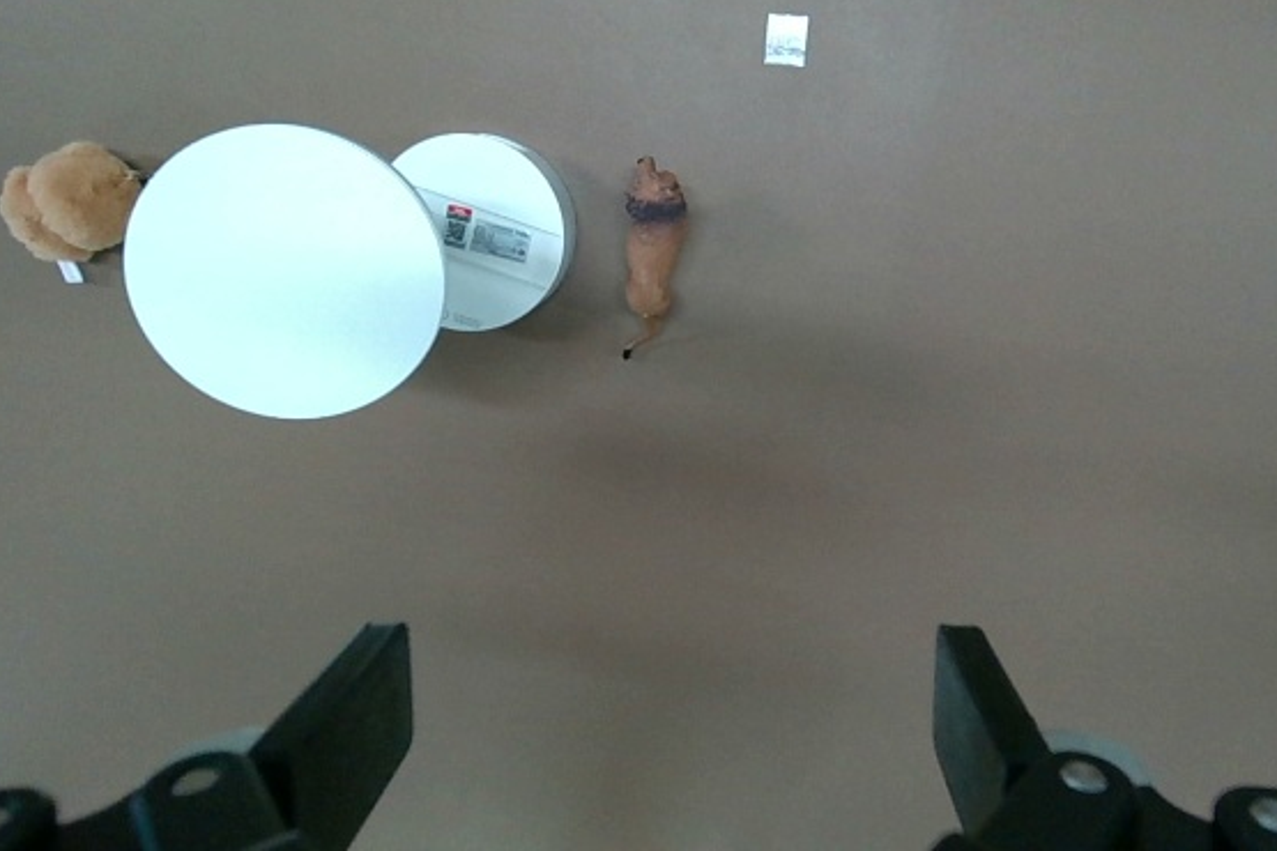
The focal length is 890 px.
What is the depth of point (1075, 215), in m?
0.552
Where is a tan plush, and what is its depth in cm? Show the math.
Pixel: (67, 201)
Opposite edges: (50, 152), (95, 251)
Size in the image = √((95 - 50)² + (251 - 152)²) = 109 px
Real size ≈ 6.0 cm
Depth = focal length × real size / size in the image = 890 × 6.0 / 109 = 49.0 cm
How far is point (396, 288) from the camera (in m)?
0.347
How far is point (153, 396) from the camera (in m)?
0.579
